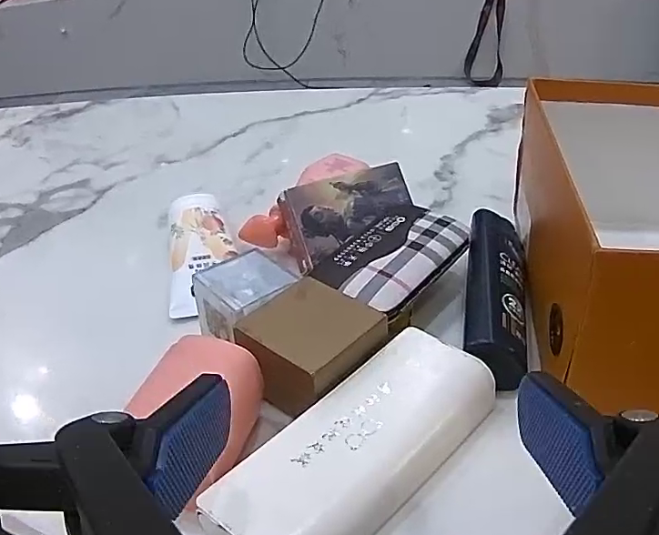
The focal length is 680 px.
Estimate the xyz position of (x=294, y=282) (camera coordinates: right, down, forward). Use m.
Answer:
(-0.020, 0.009, 0.388)

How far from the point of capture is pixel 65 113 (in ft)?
2.44

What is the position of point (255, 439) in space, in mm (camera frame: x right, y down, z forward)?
(-39, 89, 346)

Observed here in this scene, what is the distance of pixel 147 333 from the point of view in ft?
1.39

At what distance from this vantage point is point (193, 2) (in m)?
1.80

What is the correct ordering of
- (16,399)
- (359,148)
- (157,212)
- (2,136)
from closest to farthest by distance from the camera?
(16,399) < (157,212) < (359,148) < (2,136)

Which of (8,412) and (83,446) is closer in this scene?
(83,446)

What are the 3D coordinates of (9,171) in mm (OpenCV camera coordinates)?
(-323, -92, 627)

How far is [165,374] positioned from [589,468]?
0.809 ft

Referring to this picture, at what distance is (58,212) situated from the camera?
554 mm

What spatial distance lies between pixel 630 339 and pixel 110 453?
26.3cm

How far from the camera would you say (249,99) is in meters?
0.74

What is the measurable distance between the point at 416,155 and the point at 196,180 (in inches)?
7.86

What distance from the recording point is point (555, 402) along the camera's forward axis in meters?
0.12

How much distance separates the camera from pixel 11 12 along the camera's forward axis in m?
1.83

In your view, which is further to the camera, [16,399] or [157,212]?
[157,212]

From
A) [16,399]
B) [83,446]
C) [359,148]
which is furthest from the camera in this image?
[359,148]

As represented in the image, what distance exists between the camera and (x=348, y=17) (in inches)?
71.25

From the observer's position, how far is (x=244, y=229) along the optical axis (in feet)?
1.59

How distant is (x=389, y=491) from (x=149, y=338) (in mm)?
193

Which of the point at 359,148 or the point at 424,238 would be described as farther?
the point at 359,148

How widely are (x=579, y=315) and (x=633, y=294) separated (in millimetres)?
28

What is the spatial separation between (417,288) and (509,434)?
0.327 feet
